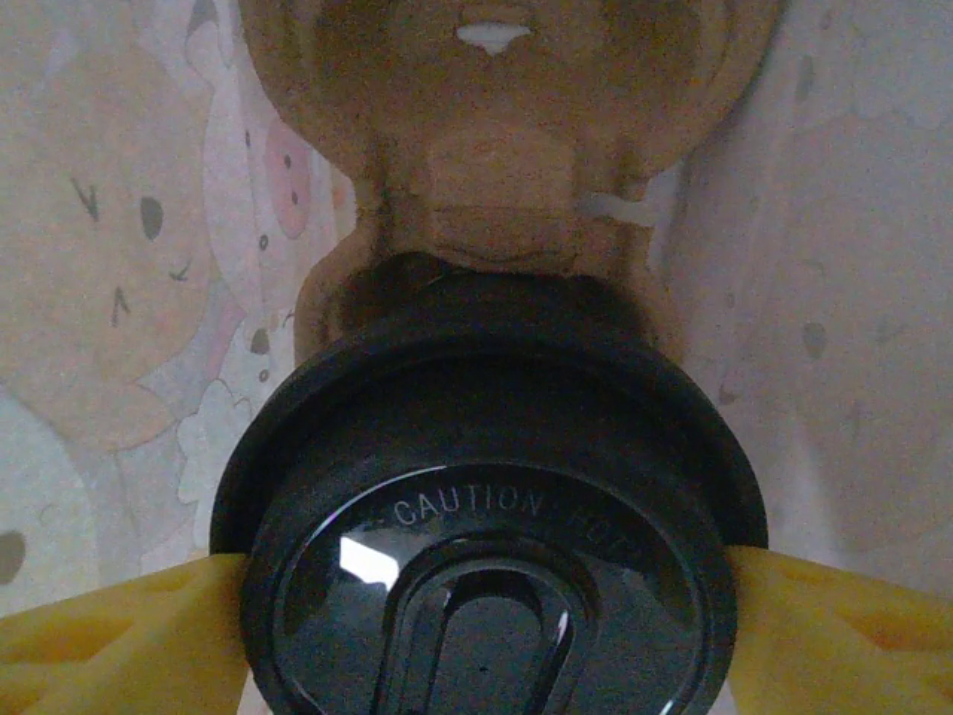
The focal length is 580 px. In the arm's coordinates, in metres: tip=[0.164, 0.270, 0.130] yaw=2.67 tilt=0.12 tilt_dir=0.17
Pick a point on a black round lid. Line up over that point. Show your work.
Black round lid: pixel (492, 566)
Going straight down, the gripper lands at: (485, 578)
Error right in the picture ≈ 0.003 m
Error up in the picture ≈ 0.017 m
Picture right, in the arm's axes = (cos(yaw), sin(yaw)) = (cos(2.67), sin(2.67)) = (-0.891, 0.454)
Picture up, in the arm's axes = (-sin(yaw), cos(yaw)) = (-0.454, -0.891)
Move = error right × picture right + error up × picture up = 0.003 × (-0.891, 0.454) + 0.017 × (-0.454, -0.891) = (-0.010, -0.014) m
Target = tip + move = (0.164, 0.270) + (-0.010, -0.014) = (0.154, 0.256) m
Distance to move = √((-0.010)² + (-0.014)²) = 0.017 m
Lined up to begin with (within 0.02 m)? 0.017 < 0.02, so yes
